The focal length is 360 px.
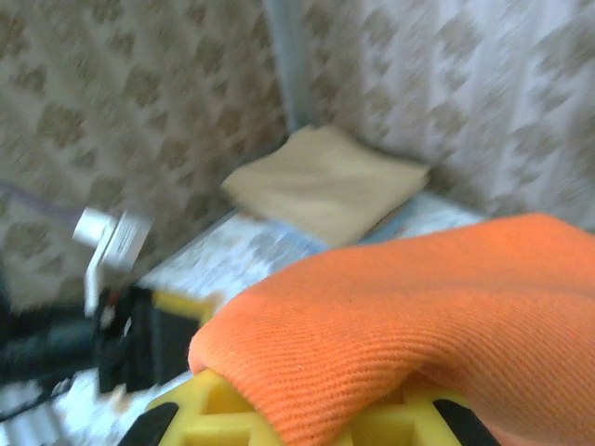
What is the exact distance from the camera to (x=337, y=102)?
79.7 cm

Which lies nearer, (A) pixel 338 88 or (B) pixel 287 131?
(A) pixel 338 88

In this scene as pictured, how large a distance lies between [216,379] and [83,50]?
2.017ft

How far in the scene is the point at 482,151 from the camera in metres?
0.621

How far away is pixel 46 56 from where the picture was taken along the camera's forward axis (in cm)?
49.7

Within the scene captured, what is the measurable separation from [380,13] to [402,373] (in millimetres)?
669

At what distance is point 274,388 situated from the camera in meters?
0.061

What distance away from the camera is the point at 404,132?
0.716 m

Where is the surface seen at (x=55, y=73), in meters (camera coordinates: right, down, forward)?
(-0.350, -0.213, 0.512)

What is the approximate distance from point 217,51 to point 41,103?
0.309 meters

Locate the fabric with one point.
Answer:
[418,297]

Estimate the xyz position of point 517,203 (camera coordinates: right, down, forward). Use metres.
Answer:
(0.380, -0.034, 0.629)

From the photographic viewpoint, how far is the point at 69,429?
508mm

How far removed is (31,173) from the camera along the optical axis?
1.772 feet

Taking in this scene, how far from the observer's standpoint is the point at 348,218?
1.937ft

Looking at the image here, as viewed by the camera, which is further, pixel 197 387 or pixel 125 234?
pixel 125 234

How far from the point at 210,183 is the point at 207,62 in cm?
24.6

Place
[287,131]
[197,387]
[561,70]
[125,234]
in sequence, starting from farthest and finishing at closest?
1. [287,131]
2. [561,70]
3. [125,234]
4. [197,387]
